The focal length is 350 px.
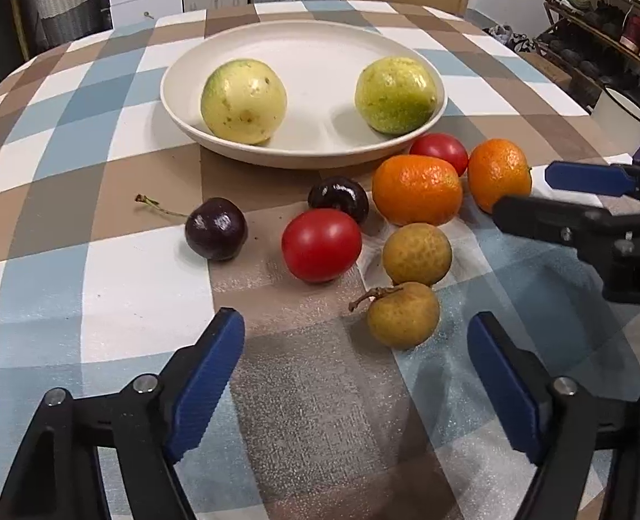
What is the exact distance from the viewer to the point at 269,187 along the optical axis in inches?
8.12

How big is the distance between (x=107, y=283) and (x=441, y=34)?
491 millimetres

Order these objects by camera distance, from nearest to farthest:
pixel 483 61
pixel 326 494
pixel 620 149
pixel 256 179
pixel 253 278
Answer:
1. pixel 326 494
2. pixel 253 278
3. pixel 256 179
4. pixel 620 149
5. pixel 483 61

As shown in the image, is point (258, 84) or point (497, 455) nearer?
point (497, 455)

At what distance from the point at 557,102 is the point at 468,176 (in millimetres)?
265

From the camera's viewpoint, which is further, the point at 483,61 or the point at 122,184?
the point at 483,61

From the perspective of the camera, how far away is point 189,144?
22.5 centimetres

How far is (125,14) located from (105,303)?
1.826 meters

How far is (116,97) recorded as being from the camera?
0.260 m

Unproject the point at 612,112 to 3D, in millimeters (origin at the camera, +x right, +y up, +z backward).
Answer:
(1091, 526, -858)

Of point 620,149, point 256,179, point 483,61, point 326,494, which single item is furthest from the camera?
point 483,61

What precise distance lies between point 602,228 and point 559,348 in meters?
0.084

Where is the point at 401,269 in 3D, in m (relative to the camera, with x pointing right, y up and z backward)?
(0.037, -0.005, -0.155)

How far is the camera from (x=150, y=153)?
219mm

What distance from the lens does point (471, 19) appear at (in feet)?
6.454

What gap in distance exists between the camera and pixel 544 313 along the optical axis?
16.5 cm

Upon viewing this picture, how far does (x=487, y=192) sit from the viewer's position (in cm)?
18.4

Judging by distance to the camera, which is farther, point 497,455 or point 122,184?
point 122,184

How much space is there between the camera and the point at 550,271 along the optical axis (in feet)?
0.594

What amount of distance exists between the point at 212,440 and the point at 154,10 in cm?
180.4

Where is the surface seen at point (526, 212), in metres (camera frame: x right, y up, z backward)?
(0.096, 0.020, -0.140)

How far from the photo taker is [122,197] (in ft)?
0.640

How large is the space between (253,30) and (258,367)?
30.9 cm
